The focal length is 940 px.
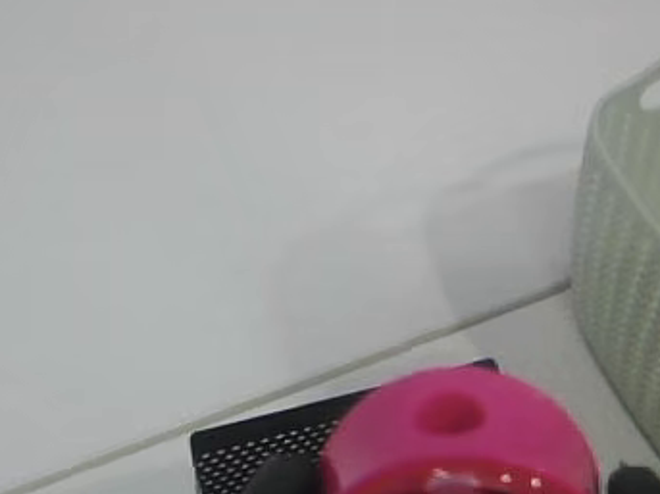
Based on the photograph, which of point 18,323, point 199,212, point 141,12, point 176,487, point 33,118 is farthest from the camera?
point 141,12

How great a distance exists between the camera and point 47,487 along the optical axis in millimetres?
313

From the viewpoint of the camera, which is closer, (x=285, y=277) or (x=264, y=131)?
(x=285, y=277)

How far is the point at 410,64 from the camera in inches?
19.08

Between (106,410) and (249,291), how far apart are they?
0.07 metres

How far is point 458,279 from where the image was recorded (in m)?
0.38

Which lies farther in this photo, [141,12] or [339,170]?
[141,12]

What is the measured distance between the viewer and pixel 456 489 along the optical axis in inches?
3.86

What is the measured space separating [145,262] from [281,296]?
5.6 centimetres

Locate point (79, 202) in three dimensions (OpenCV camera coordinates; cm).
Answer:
(-10.1, -1.8, 40.4)

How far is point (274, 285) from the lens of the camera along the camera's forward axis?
0.38 metres

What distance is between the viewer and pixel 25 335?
0.35m

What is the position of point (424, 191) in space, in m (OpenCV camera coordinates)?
(0.042, -0.025, 0.418)

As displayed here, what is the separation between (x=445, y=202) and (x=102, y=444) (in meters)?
0.18

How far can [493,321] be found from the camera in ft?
1.20

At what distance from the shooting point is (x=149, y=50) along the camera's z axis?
47.9cm

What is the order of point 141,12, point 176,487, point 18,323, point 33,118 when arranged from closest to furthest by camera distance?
point 176,487, point 18,323, point 33,118, point 141,12

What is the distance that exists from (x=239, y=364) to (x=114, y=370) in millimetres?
43

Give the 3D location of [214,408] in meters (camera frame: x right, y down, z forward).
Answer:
(-0.040, 0.056, 0.335)

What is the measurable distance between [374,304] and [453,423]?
10.54 inches

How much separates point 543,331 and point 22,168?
22.7cm

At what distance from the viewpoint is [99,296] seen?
0.37 m

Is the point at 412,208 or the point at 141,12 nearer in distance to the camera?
the point at 412,208
